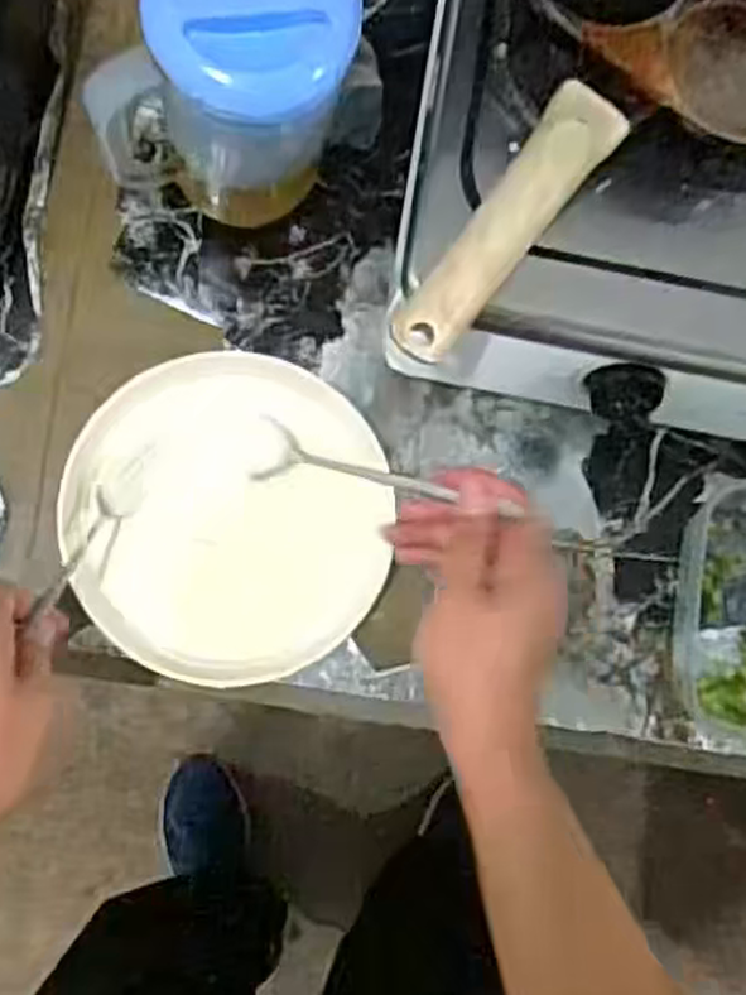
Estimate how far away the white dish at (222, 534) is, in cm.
59.3
